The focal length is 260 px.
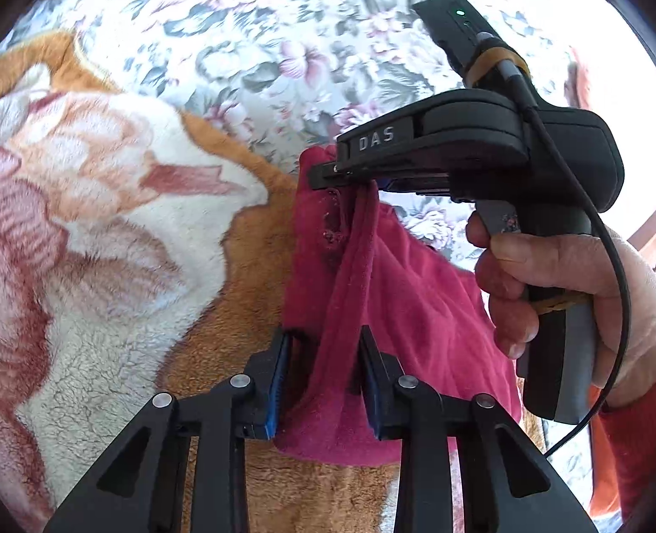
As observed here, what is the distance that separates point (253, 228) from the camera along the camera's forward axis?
171 millimetres

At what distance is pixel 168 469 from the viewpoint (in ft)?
0.138

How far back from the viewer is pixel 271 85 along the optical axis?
203 millimetres

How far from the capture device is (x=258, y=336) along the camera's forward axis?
0.118 metres

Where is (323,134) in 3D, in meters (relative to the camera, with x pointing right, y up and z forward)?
(-0.003, 0.129, 0.233)

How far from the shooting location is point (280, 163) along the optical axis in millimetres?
244

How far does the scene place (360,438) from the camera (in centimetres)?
9.6

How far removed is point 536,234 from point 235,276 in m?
0.140

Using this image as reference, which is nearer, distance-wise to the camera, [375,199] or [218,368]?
[218,368]

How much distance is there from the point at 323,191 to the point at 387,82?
18.6 cm

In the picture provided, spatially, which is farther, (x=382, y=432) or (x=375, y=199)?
(x=375, y=199)

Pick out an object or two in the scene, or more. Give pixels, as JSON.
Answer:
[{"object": "small crimson garment", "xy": [410, 299]}]

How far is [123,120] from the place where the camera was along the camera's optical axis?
13.1 cm

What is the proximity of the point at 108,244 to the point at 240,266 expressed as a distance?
0.074m

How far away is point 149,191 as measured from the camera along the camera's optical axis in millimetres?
122

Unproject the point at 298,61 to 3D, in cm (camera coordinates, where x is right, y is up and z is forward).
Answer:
(-2.8, 20.1, 19.7)

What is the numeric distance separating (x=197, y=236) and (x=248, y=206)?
0.063m

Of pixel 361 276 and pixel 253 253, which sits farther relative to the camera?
pixel 253 253
